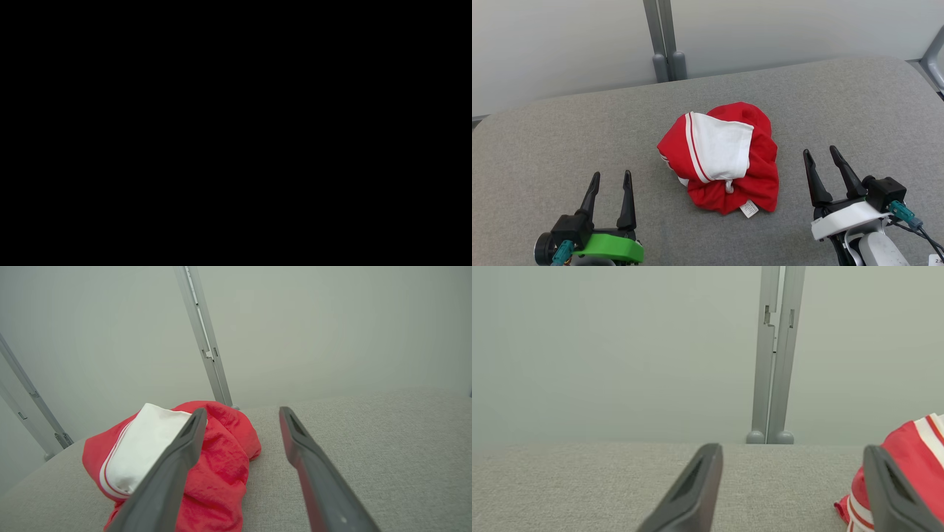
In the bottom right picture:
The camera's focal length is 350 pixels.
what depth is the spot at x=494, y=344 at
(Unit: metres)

roughly 0.724 m

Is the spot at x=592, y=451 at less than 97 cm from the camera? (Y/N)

Y

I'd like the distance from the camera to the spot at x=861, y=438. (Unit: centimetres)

roughly 76.2 cm

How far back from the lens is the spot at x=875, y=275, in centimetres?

roughly 64.2 cm

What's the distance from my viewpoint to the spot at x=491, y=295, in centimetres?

roughly 69.4 cm

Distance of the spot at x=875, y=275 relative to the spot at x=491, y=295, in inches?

roughly 26.8 in

